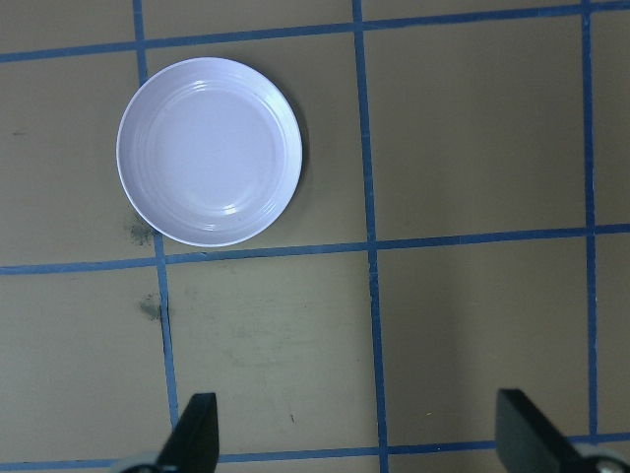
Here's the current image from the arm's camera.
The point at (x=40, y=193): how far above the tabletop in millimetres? It's 0 millimeters up.
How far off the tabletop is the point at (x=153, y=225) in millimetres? It's 26 millimeters up.
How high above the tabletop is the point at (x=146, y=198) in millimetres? Its height is 16 millimeters.
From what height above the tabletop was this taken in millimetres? It's 508 millimeters up.
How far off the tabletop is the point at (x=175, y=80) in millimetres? Its height is 18 millimeters.
